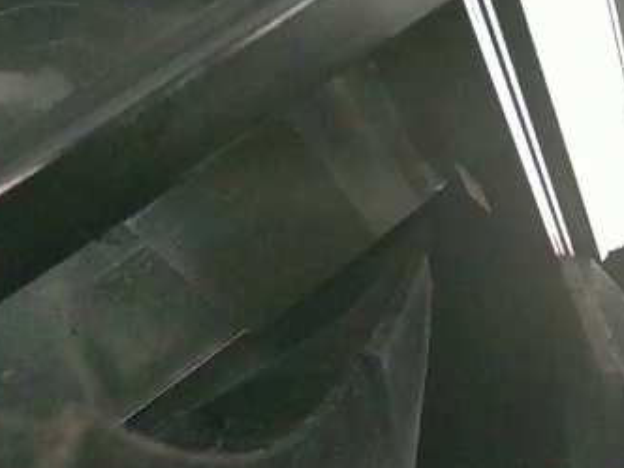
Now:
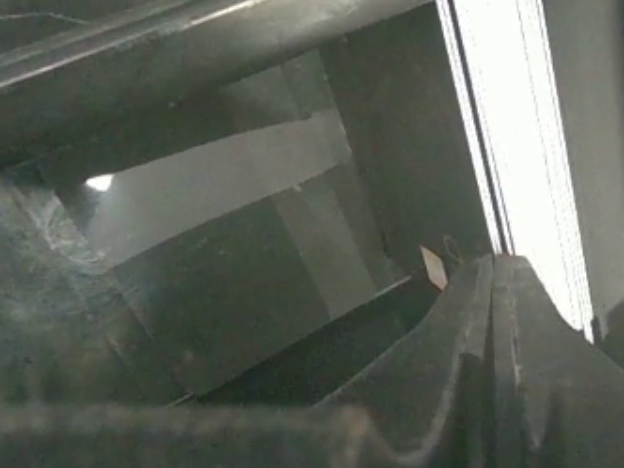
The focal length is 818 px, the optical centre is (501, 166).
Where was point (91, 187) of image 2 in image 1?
hidden
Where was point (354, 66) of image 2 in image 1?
out of view
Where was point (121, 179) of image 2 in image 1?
hidden
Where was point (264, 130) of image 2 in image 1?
hidden
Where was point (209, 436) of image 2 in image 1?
on the gripper
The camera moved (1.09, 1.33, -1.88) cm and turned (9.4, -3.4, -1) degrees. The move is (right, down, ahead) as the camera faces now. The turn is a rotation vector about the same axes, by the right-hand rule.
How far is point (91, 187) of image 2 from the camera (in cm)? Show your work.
In image 1: hidden, so can't triangulate
Estimated depth ≈ 15.8 cm
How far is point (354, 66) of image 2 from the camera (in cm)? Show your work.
In image 1: out of view, so can't triangulate
Estimated depth ≈ 15.9 cm
